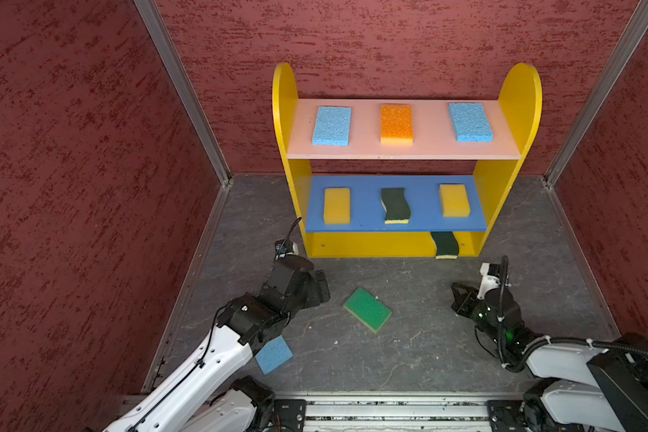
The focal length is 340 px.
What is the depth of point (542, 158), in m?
1.209
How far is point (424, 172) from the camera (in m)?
1.257
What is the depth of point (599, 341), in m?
0.516
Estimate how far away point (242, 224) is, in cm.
110.7
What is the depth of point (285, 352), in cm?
84.2
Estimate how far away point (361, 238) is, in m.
1.036
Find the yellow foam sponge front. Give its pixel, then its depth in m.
(455, 203), 0.938 m
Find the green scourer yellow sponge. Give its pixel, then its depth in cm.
(366, 307), 90.8 cm
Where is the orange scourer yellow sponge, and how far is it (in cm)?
(396, 119), 75.3 cm
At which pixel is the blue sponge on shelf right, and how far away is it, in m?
(470, 122), 0.758 m
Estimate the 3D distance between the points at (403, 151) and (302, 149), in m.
0.215
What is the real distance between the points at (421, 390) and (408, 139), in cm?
57.7
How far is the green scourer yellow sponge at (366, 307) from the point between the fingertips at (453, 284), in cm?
23.8
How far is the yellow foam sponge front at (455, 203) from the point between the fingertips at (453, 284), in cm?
21.8
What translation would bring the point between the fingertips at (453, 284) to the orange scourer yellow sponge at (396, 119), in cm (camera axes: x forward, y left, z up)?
-15.2, 16.2, 39.7
